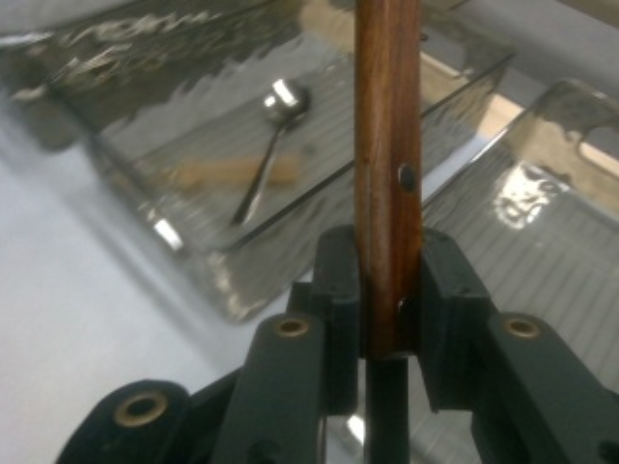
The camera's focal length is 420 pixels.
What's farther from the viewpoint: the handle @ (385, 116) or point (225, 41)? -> point (225, 41)
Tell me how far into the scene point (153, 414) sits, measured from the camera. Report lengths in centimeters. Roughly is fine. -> 6
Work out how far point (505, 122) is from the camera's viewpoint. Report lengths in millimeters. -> 360
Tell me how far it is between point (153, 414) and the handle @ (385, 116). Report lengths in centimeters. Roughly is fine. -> 7
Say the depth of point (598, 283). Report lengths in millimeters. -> 263
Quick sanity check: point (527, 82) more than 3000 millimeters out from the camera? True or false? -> false
